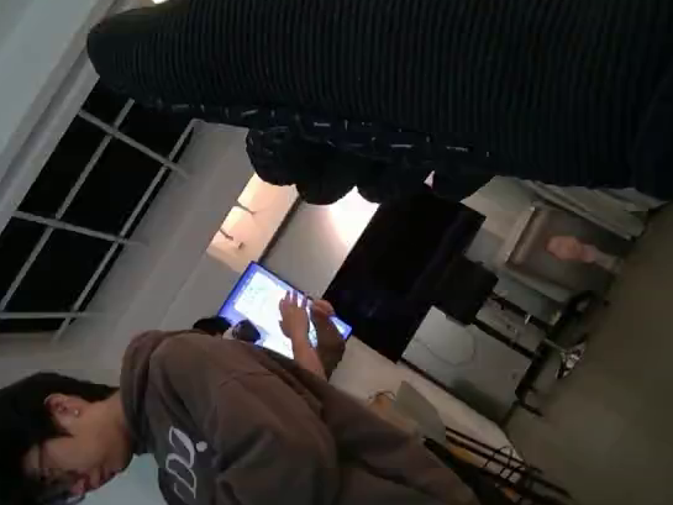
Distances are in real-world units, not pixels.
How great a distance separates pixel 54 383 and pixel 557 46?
0.906 metres

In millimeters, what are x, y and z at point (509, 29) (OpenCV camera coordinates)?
(22, -28, 63)

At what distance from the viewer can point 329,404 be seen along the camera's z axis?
72.6 centimetres

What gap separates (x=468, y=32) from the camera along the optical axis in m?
0.065

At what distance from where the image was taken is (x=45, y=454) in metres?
0.729

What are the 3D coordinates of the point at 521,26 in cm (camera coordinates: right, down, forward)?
(2.3, -2.8, 6.2)

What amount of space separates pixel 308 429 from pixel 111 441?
372 millimetres

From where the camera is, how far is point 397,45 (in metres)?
0.068

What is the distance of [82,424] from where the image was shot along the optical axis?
76.0 cm

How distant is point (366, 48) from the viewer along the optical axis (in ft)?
0.230

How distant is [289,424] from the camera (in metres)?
0.598

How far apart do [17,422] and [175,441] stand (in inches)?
10.10

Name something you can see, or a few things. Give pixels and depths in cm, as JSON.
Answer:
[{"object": "glove", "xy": [451, 66], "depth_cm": 6.6}, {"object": "brown hoodie", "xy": [254, 450], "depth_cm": 57.6}]

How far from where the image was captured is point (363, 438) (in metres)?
0.698

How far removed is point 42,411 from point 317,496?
0.464 metres
